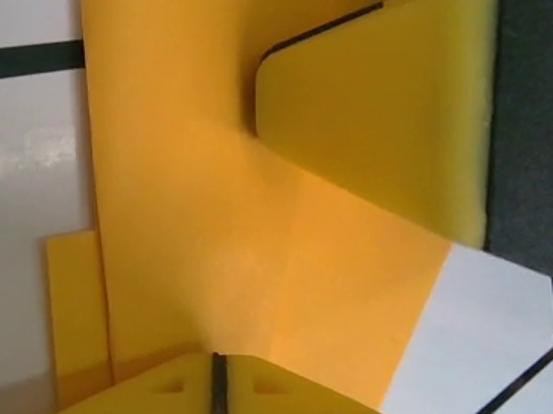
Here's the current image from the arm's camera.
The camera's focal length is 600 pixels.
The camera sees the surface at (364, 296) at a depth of 125 mm.
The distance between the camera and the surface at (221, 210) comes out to 98 mm.
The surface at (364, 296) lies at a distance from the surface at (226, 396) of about 53 mm.
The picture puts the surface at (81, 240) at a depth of 83 mm.
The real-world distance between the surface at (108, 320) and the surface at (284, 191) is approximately 38 mm.
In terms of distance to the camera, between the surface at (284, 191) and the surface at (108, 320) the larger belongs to the surface at (284, 191).
